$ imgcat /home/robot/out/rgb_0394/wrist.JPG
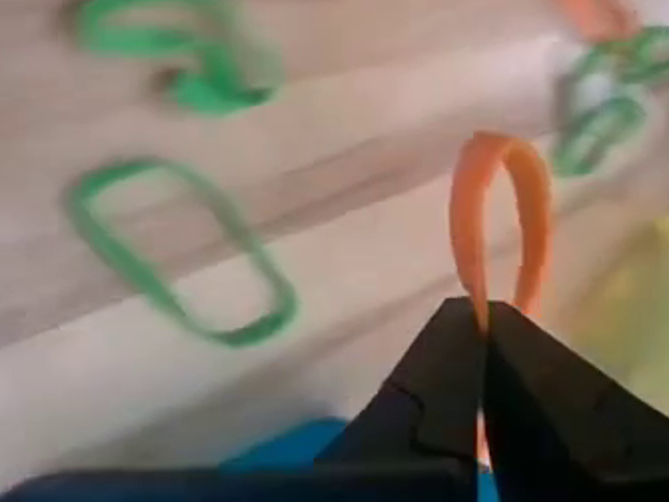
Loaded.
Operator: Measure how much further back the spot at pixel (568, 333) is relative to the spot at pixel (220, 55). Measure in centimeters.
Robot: 17.5
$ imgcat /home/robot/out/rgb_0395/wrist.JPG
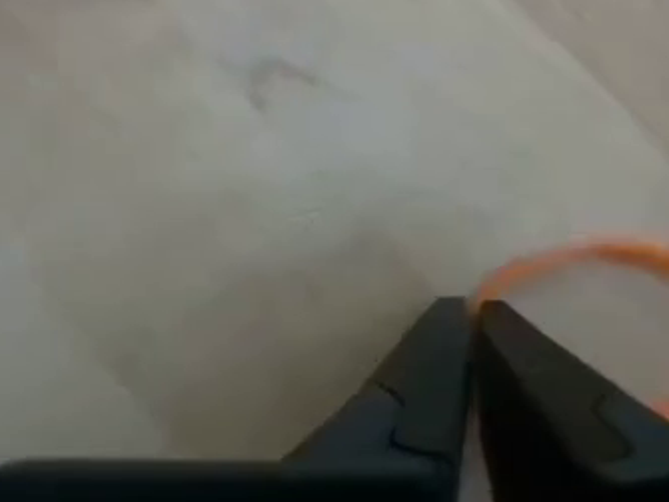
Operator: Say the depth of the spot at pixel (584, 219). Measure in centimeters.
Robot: 9.5
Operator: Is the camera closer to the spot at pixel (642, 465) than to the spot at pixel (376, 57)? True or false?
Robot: true
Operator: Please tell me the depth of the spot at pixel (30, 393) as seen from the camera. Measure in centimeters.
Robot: 9.9
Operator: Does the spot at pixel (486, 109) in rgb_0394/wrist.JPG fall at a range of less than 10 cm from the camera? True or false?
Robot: false
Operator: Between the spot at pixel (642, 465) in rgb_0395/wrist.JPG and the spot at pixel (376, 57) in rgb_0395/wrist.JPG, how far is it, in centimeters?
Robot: 6.7
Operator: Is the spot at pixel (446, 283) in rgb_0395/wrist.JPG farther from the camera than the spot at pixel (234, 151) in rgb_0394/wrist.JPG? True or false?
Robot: false
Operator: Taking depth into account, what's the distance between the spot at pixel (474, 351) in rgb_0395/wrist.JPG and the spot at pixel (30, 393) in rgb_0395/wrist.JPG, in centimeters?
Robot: 6.4
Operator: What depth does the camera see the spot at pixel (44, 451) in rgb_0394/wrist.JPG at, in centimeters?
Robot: 17.2
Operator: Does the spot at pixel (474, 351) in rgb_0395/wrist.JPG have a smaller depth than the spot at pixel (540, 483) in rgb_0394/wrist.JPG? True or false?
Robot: false
